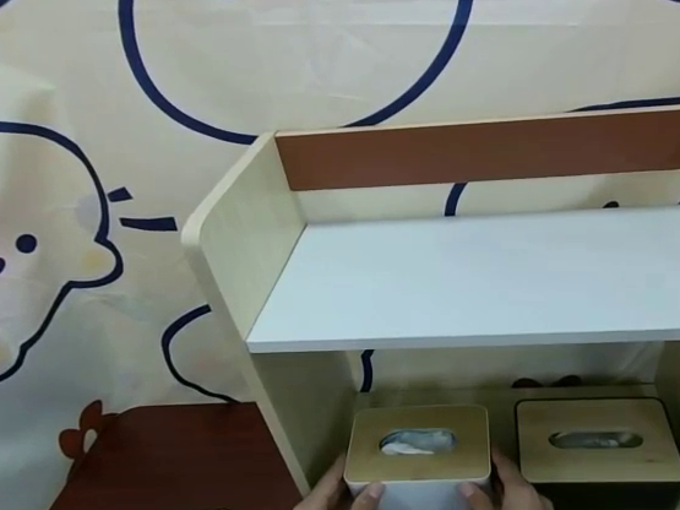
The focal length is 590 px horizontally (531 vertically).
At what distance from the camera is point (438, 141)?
520 mm

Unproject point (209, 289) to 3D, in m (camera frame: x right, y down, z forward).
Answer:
(-0.088, 0.027, 0.427)

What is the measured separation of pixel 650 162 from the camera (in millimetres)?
482

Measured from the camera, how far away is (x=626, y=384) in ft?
2.189

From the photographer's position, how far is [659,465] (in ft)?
1.646

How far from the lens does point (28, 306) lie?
65.1 cm

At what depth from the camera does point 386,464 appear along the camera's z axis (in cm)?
54.3

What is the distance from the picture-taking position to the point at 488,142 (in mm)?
509

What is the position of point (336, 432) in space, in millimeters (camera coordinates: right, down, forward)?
(-3, 215, 633)

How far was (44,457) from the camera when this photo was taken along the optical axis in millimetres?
689

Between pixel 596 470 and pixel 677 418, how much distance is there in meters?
0.137

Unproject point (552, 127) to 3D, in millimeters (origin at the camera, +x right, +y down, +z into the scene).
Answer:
(183, -124, 495)

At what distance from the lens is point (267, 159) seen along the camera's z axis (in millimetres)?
523
